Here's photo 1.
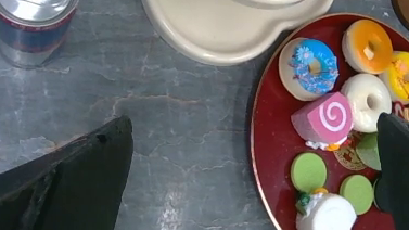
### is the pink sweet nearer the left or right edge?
right

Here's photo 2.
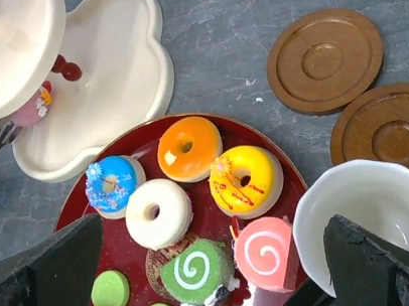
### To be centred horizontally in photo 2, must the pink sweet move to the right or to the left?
left

